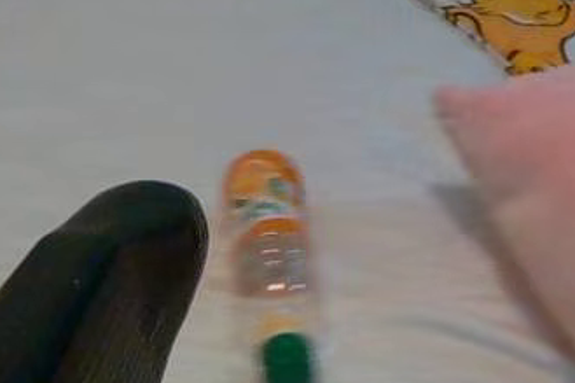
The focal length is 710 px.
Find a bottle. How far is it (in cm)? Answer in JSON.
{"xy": [264, 256], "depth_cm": 42.4}
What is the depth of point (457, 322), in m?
0.412
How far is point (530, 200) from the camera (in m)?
0.396
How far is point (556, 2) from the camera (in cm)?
90.2
